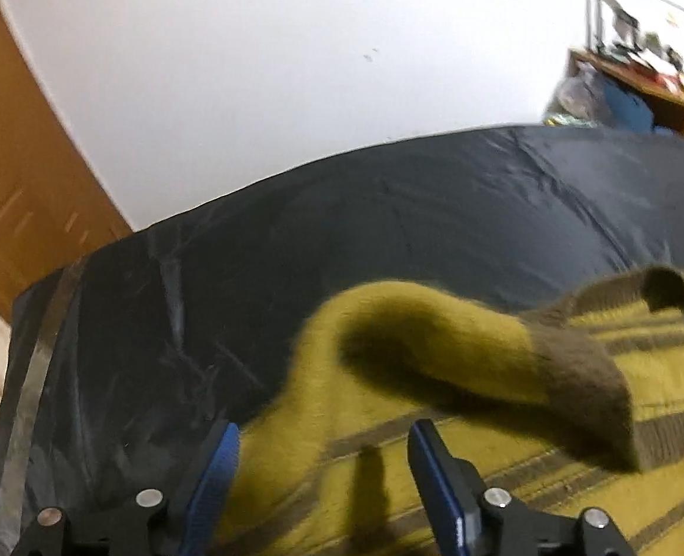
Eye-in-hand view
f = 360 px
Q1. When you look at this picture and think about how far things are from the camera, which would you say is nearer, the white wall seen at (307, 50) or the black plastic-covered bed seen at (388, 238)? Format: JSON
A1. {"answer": "black plastic-covered bed"}

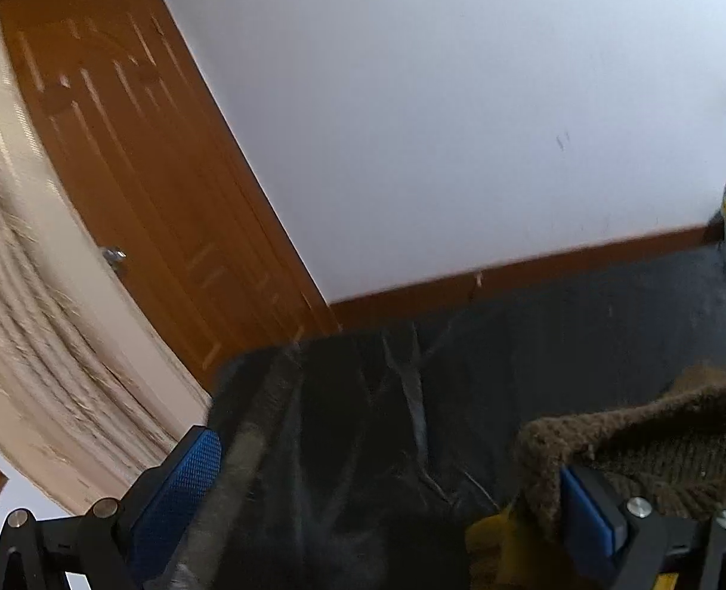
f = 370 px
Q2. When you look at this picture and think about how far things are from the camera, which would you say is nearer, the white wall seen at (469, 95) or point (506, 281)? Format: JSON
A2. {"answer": "white wall seen at (469, 95)"}

